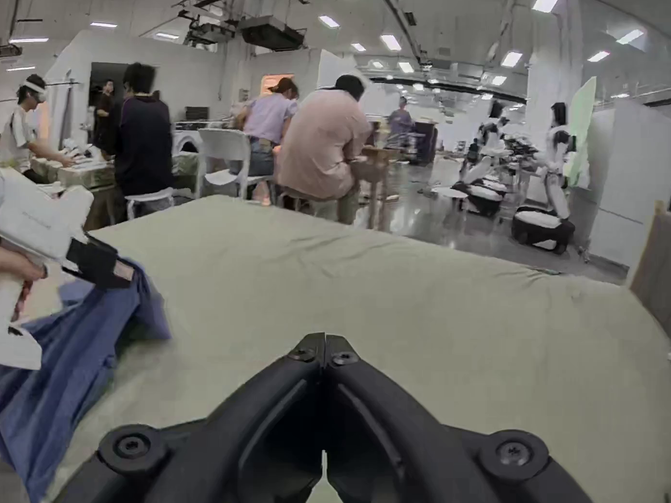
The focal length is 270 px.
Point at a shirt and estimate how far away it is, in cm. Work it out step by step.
Position in the image: (328, 131)
Edges: (307, 194), (342, 90)
Span in the image = sqrt((342 - 307)**2 + (194 - 90)**2) = 110 px
Real span ~ 59.3 cm
Depth = focal length * real span / span in the image = 270 * 59.3 / 110 = 145.6 cm
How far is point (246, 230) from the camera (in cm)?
90.4
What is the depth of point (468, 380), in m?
0.376
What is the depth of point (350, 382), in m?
0.075
